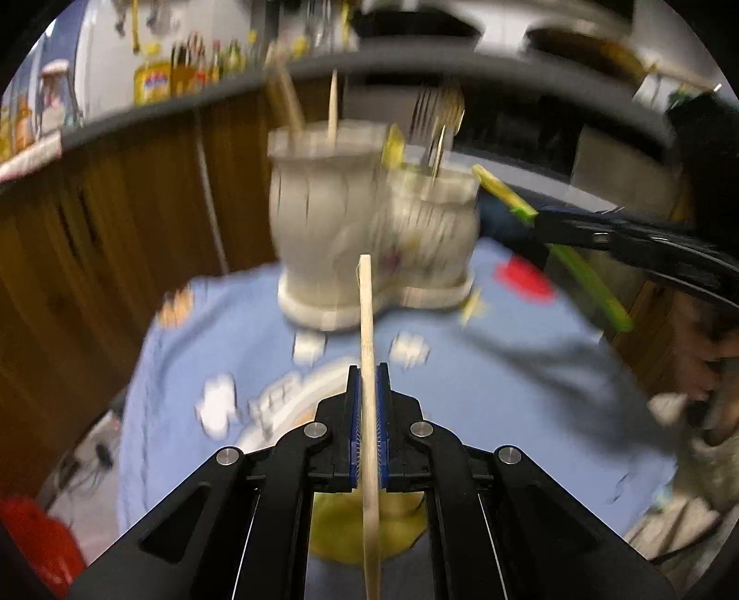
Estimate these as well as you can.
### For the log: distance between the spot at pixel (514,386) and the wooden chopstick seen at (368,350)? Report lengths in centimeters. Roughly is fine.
14 cm

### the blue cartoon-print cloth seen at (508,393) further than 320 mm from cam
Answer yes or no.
No

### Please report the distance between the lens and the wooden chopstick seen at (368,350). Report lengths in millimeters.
122 mm

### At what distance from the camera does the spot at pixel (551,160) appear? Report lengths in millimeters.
315 mm

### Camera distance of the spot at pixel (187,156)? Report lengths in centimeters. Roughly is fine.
58 cm

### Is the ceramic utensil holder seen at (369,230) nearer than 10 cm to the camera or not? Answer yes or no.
No

